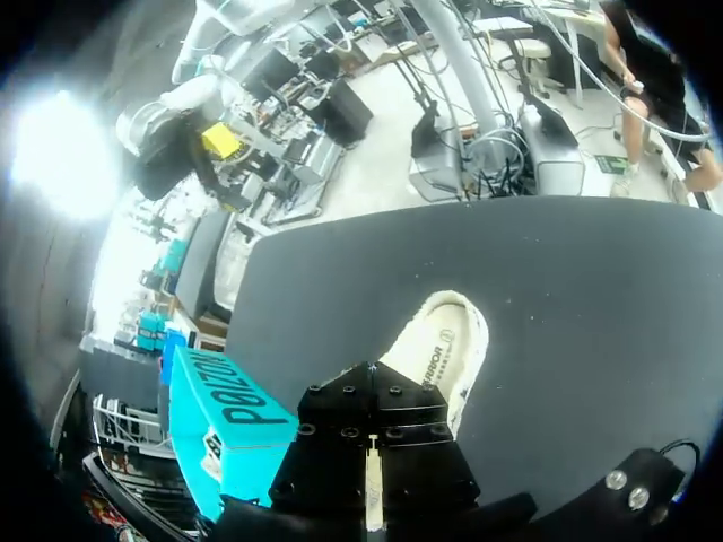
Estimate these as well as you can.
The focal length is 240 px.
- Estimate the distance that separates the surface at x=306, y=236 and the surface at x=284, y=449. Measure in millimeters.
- Looks like 393 mm.
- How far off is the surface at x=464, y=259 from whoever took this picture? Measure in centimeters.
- About 27 cm.
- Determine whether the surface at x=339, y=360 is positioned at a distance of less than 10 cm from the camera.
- Nope.
